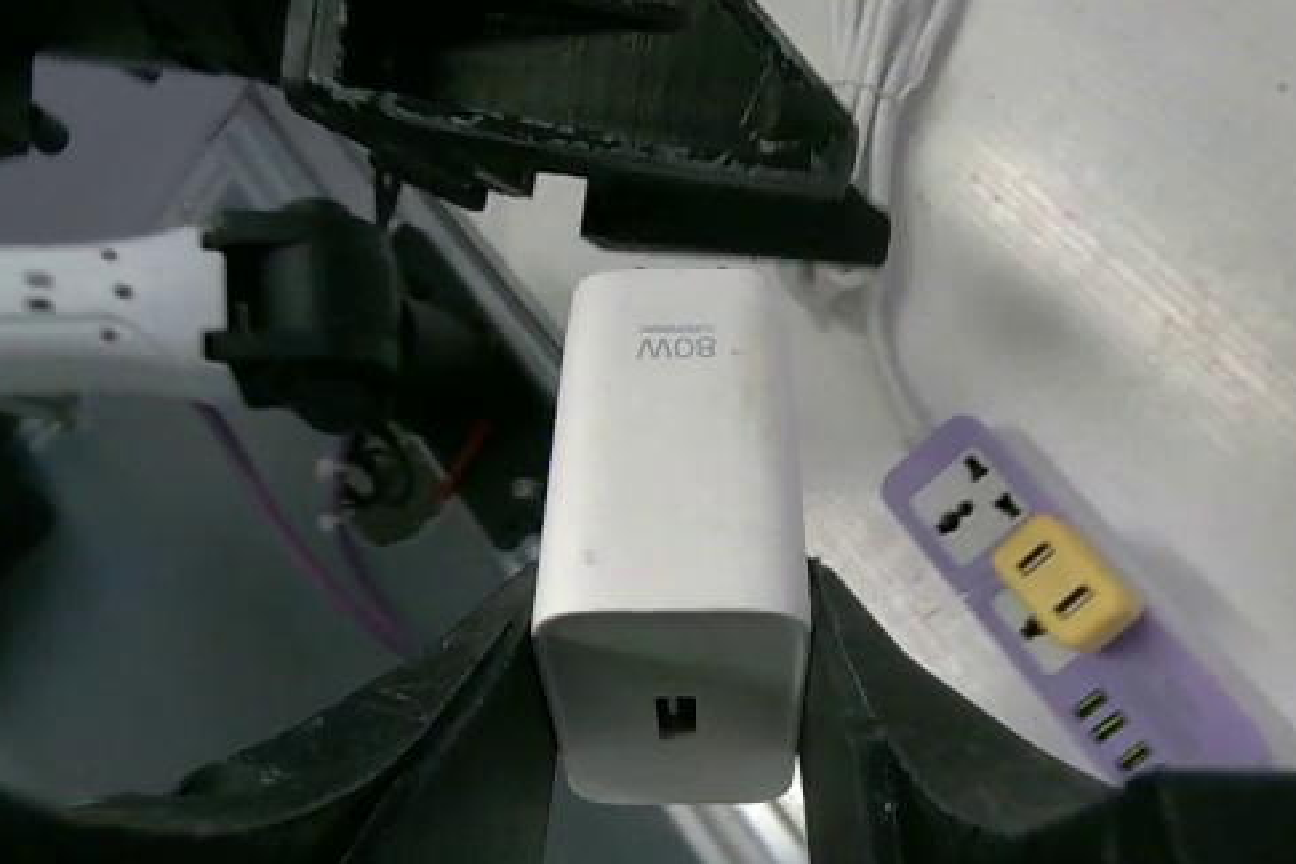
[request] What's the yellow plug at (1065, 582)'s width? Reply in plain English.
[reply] Around 2.8 centimetres across.
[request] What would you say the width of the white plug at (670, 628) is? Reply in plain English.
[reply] About 2.9 centimetres, judging by the image.
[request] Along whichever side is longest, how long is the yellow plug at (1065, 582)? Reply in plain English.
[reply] around 4.6 centimetres
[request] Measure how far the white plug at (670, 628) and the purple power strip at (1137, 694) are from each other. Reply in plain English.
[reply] About 29.0 centimetres.
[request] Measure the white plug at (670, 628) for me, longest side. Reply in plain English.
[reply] It comes to about 7.2 centimetres.
